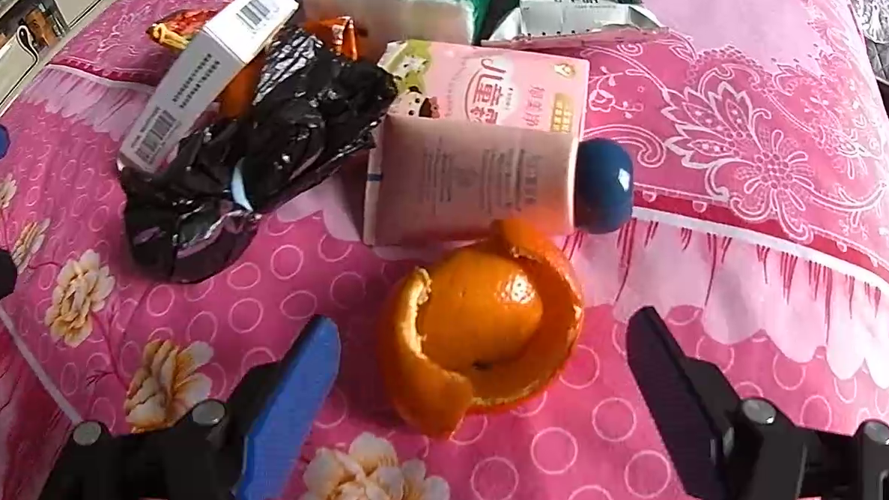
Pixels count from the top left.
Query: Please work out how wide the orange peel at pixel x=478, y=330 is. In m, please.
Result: 0.063
